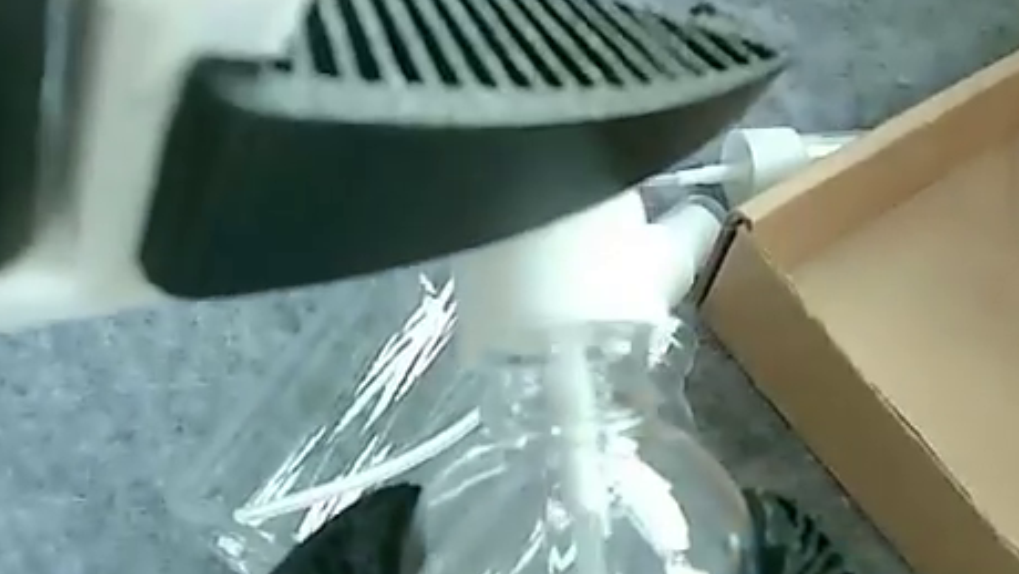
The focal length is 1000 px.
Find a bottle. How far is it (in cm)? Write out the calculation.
Position in the image: (614, 524)
Endpoints: (421, 523), (749, 523)
Span in the image = 749 - 421 = 328 px
Actual span ≈ 3.8 cm
Distance from the camera = focal length × actual span / span in the image = 1000 × 3.8 / 328 = 11.6 cm
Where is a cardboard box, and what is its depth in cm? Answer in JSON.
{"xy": [1002, 395], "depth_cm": 26.3}
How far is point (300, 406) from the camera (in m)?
0.23
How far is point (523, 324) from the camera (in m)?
0.11
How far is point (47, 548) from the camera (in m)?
0.20
